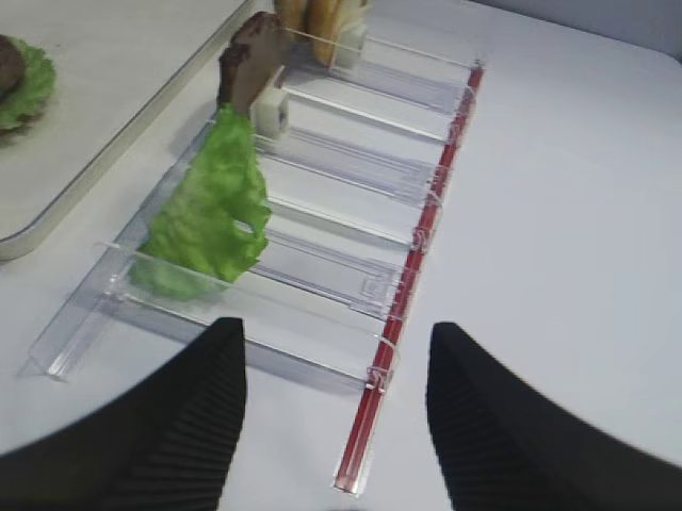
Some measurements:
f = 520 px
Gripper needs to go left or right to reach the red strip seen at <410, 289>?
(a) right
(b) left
(a)

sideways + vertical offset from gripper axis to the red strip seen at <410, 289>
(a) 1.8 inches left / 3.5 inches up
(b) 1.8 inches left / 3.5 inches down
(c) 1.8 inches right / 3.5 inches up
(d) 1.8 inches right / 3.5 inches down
(d)

